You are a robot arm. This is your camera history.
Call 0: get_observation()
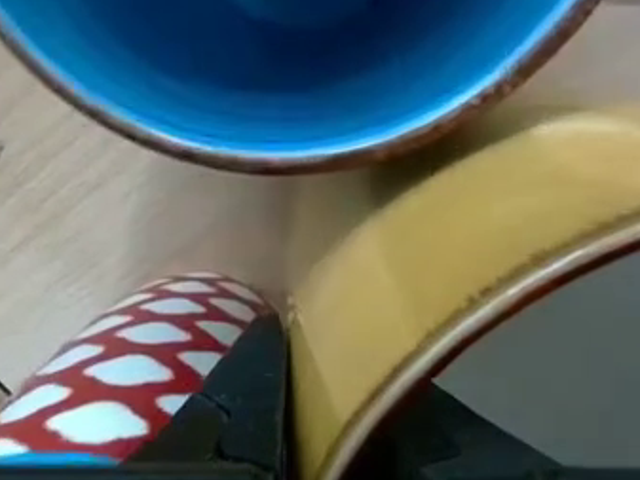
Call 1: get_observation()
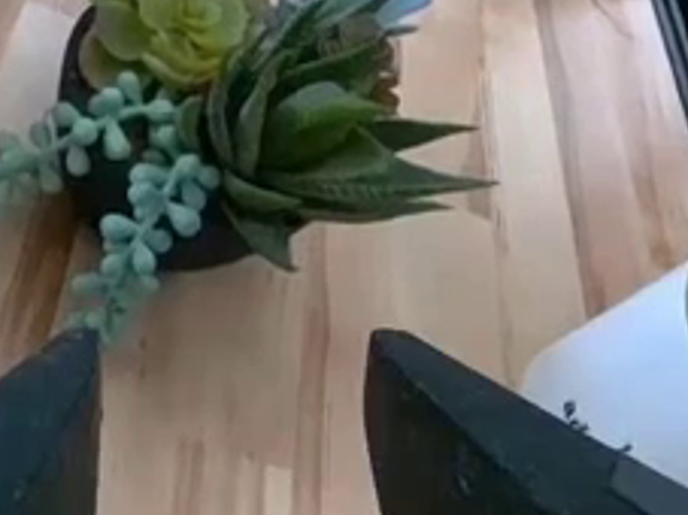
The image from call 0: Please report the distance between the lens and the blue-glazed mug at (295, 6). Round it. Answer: 17 centimeters
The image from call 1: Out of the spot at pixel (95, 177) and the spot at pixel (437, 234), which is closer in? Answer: The spot at pixel (95, 177)
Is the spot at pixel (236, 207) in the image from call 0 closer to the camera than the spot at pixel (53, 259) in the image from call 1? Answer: Yes
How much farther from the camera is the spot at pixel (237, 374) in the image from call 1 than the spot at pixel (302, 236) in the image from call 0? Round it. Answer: 15 centimeters
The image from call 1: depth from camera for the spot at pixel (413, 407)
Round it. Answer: 9 centimeters
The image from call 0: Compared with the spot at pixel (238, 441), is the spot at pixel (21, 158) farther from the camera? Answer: Yes
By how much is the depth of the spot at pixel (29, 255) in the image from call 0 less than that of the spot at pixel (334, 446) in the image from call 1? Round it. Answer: 15 centimeters
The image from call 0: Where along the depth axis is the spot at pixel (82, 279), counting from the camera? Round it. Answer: 19 centimeters
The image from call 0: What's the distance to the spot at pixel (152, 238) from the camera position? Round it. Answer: 19 centimeters
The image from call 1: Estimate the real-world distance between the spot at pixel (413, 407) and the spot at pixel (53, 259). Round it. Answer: 25 centimeters
